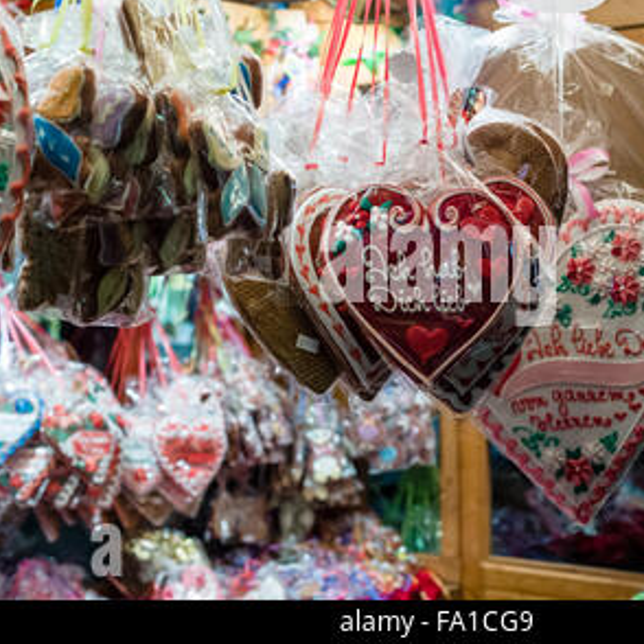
Estimate the camera's range to the red gingerbread heart at (507, 329). -> 144 cm.
Estimate the camera's range to the gingerbread heart at (599, 355). -> 153 cm.
Estimate the camera's range to the point at (40, 222). -> 133 cm.
Estimate the camera's range to the point at (163, 84). -> 136 cm.
Estimate the camera's range to the point at (255, 217). -> 141 cm.
Estimate the camera's range to the point at (320, 123). -> 155 cm.
